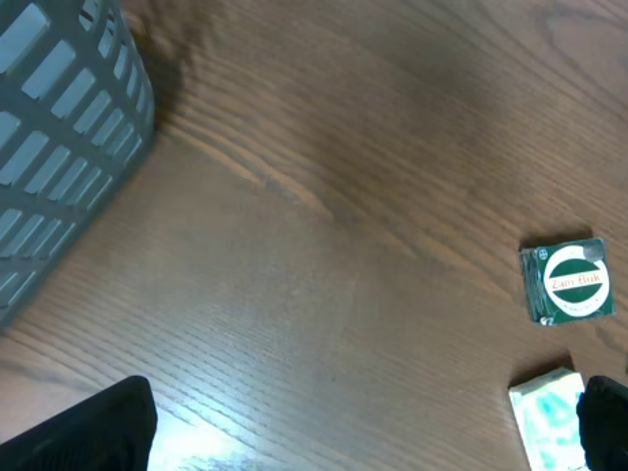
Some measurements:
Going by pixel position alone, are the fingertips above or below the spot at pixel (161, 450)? above
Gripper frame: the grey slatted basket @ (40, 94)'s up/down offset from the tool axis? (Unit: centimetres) up 5.0 cm
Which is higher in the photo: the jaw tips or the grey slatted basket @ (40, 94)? the grey slatted basket @ (40, 94)
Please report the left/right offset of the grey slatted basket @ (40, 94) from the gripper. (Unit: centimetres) left 12.7 cm
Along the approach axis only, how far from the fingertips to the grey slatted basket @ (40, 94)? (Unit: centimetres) 11.1 cm
